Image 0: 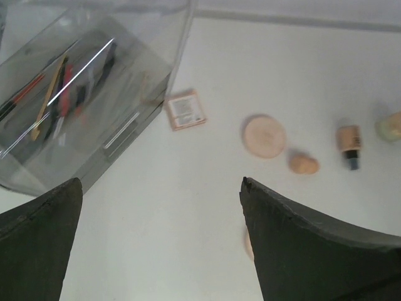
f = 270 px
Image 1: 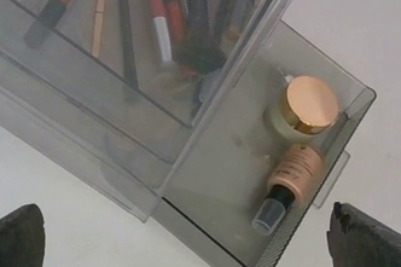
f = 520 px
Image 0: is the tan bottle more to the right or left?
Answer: right
